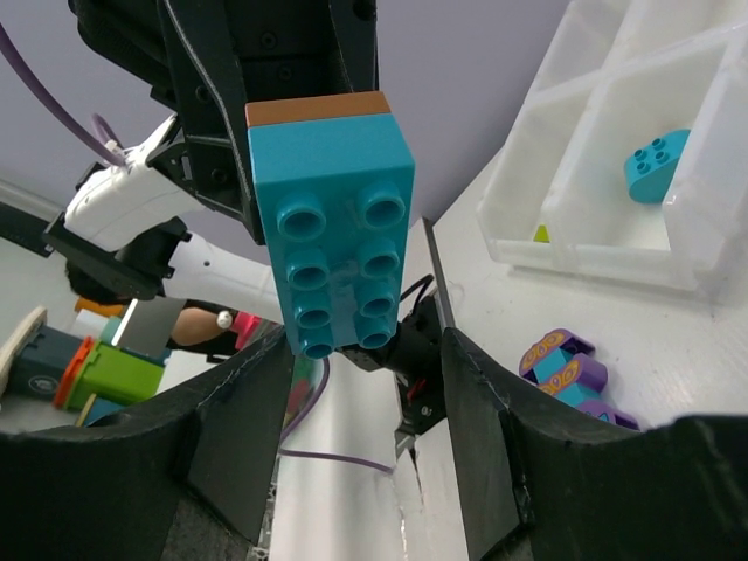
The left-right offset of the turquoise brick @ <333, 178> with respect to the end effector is four millimetres to the left.
